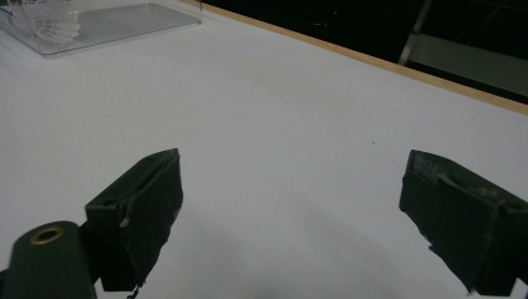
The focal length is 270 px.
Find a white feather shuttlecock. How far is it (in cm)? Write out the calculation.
Pixel: (54, 23)
Opposite edges: (28, 21), (77, 21)
Apparent size = 77 − 28 = 49 px
Real size ≈ 5.6 cm
Depth = focal length × real size ÷ apparent size = 270 × 5.6 ÷ 49 = 30.9 cm
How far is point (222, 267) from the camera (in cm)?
15.0
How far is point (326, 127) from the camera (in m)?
0.26
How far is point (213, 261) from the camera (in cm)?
15.2
